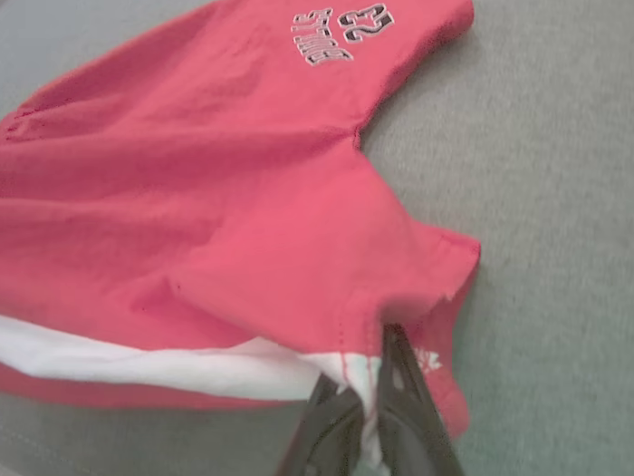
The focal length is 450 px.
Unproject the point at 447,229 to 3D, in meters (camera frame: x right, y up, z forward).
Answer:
(0.062, 0.004, 0.208)

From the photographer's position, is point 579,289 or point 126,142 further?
point 126,142

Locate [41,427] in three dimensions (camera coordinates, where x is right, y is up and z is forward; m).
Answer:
(-0.162, -0.111, 0.264)

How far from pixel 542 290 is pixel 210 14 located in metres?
0.294

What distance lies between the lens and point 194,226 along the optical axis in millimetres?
228

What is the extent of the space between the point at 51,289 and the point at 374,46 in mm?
218

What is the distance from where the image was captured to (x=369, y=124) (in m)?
0.264

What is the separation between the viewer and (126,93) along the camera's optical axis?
1.047 feet

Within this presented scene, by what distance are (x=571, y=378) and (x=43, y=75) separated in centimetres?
47.3

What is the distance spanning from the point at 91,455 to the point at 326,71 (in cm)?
25.8

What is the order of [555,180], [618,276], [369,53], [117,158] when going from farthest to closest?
1. [369,53]
2. [117,158]
3. [555,180]
4. [618,276]

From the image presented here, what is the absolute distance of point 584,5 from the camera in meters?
0.260

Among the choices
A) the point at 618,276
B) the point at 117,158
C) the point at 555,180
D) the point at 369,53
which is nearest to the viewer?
the point at 618,276

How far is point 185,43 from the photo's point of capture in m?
0.337

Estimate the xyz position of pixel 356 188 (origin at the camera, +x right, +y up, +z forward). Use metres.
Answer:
(0.018, 0.022, 0.208)

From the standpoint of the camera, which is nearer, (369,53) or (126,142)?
(126,142)

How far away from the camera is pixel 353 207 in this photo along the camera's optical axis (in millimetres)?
189

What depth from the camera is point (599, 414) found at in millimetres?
158

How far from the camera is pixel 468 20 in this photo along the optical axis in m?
0.271

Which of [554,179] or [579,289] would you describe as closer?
[579,289]

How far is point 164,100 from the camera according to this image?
0.990 feet

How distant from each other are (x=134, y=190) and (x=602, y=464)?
0.815 ft

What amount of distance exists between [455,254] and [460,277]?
13 millimetres
